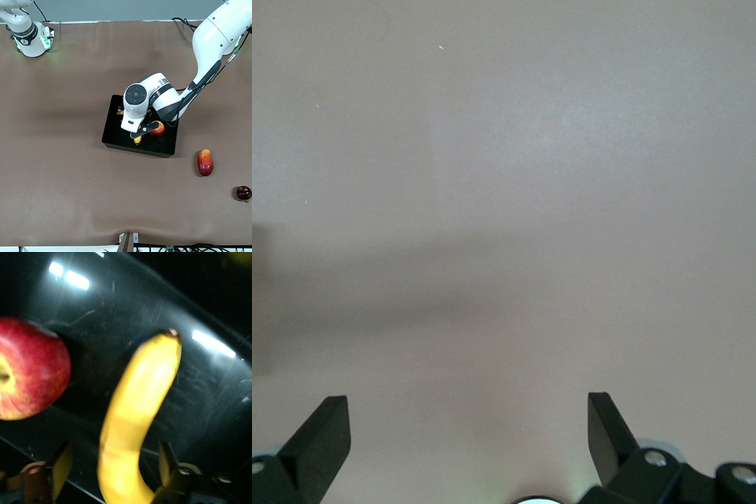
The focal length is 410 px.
From the viewpoint of this photo, the surface at <654, 430> is 67.4 centimeters away.
Relative to the camera, the surface at <317, 75> sits at a depth of 58.1 centimeters.
Looking at the surface at <658, 377> and the surface at <342, 450>, the camera sits closer to the surface at <342, 450>.
The image puts the surface at <627, 289> at a depth of 63.0 centimeters.
The 3D distance between the surface at <627, 289> and the surface at <654, 430> comes to 24.9 centimeters.
The estimated depth of the surface at <650, 438> from the camera is 67.7 centimeters.
The surface at <342, 450> and the surface at <373, 181> are 51.8 centimeters apart.
